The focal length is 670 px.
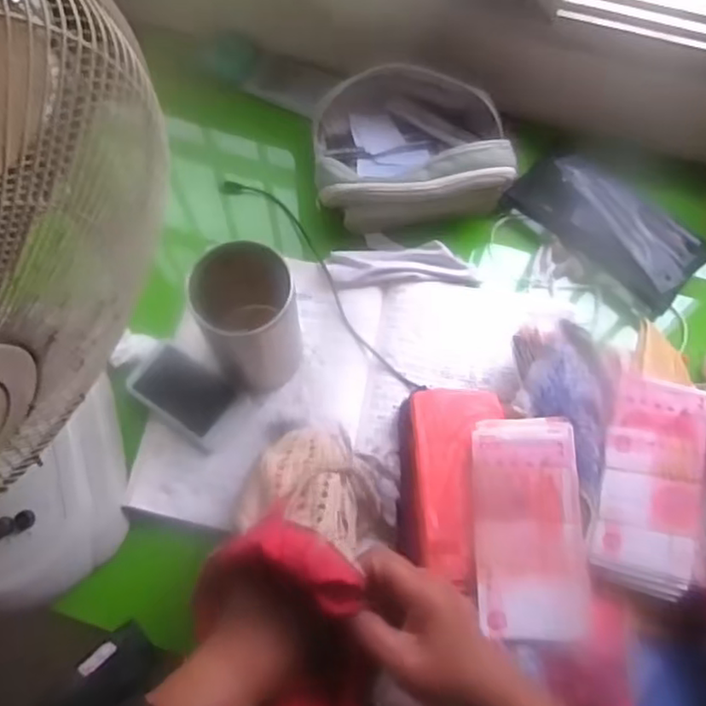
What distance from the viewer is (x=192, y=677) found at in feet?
1.47

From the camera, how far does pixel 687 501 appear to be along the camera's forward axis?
1.886 ft

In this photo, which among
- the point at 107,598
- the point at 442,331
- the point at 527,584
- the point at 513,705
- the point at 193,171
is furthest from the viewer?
the point at 193,171

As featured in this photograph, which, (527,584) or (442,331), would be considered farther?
(442,331)

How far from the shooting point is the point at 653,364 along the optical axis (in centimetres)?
64.1

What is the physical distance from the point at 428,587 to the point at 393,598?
0.077 feet

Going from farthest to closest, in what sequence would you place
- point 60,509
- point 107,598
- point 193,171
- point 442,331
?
point 193,171, point 107,598, point 442,331, point 60,509

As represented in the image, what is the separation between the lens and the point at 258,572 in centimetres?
45.7

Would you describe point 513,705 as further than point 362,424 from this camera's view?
No

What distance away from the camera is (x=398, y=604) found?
1.389 ft

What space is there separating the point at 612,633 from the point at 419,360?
0.30 metres

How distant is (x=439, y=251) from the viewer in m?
0.72

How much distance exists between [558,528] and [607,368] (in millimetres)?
151

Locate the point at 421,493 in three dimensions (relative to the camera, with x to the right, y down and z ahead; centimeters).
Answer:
(6.0, 12.2, 58.0)

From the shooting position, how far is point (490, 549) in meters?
0.56

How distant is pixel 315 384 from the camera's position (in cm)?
68.0

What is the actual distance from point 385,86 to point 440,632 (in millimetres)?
574

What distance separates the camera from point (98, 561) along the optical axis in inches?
24.77

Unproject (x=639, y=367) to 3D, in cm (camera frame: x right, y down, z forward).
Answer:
(26.5, 1.3, 62.0)

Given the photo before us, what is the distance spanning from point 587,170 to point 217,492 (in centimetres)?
54.6

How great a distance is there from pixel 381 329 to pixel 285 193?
34.13 inches

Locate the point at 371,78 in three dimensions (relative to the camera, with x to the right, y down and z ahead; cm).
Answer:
(2.0, -30.3, 73.7)
